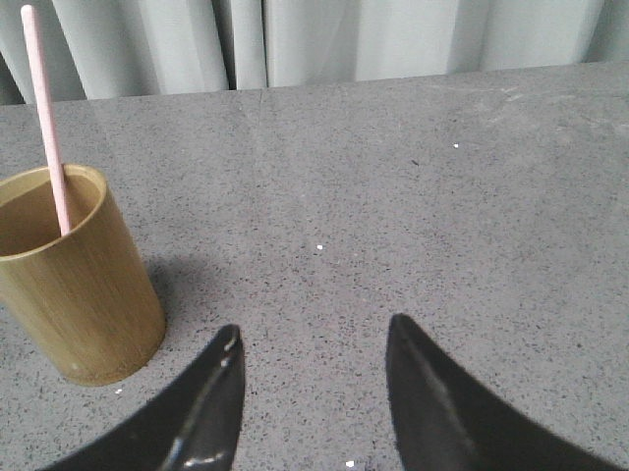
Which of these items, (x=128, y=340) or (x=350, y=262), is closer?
(x=128, y=340)

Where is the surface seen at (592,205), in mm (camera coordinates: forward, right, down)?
(434, 249, -17)

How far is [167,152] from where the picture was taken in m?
0.536

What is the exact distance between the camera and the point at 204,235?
1.427 feet

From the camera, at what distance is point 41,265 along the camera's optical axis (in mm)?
248

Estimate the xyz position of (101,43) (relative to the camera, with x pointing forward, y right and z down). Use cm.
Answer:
(60.4, -26.0, -22.4)

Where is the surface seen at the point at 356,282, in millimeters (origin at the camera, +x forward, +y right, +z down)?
(384, 36, 46)

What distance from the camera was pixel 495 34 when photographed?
0.639 m

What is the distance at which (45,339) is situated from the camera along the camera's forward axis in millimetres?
288

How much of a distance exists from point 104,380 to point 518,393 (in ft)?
0.881

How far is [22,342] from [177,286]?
116 millimetres

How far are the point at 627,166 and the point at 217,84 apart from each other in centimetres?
47.5

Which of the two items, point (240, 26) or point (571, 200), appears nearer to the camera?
point (571, 200)

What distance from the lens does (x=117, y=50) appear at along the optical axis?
62.2cm

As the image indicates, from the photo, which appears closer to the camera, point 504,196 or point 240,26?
point 504,196

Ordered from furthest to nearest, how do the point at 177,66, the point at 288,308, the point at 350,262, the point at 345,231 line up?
1. the point at 177,66
2. the point at 345,231
3. the point at 350,262
4. the point at 288,308

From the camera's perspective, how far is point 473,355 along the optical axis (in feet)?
1.085

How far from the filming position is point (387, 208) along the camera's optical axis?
447 mm

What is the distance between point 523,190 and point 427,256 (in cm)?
12.9

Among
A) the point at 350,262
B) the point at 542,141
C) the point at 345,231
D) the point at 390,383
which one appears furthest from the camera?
the point at 542,141

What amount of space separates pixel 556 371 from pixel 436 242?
134 millimetres

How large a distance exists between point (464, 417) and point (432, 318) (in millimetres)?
293

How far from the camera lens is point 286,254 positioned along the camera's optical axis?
41.1cm
